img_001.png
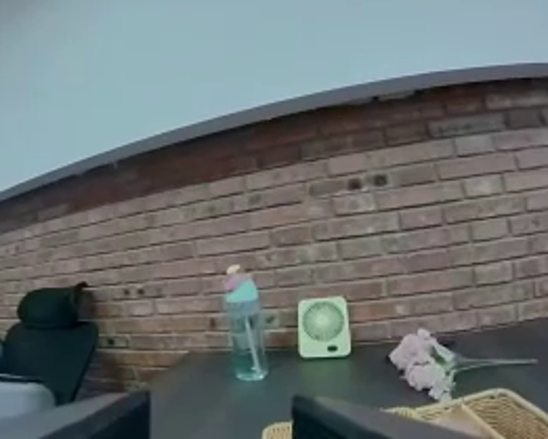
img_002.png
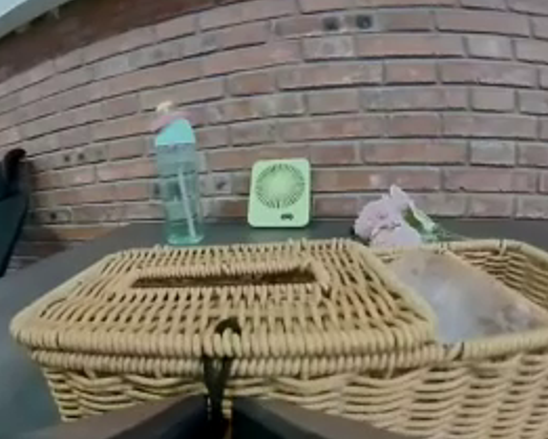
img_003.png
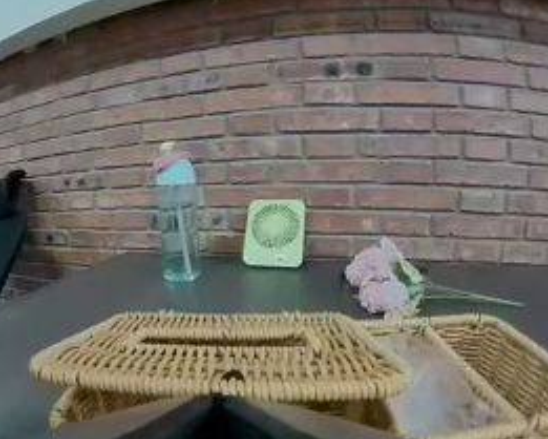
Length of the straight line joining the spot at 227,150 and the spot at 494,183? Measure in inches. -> 25.5 inches
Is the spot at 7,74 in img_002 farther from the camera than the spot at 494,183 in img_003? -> yes
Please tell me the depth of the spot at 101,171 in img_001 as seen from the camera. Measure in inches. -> 41.8 inches
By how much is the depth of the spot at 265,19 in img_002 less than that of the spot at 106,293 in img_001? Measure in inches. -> 13.4 inches
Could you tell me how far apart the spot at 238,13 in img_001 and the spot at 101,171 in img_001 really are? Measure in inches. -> 28.1 inches
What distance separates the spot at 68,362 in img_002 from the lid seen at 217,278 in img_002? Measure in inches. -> 3.5 inches
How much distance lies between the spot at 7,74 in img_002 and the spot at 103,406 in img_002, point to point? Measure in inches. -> 49.8 inches
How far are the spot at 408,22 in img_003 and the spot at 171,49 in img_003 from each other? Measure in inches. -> 23.2 inches
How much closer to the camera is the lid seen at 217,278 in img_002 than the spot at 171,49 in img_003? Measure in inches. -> 23.4 inches
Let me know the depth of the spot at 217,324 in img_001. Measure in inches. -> 37.2 inches
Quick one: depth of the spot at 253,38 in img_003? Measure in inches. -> 28.9 inches
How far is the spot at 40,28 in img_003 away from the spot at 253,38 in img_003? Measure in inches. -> 24.3 inches
